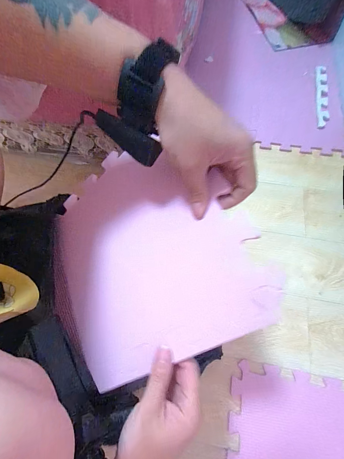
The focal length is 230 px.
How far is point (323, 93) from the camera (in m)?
0.704
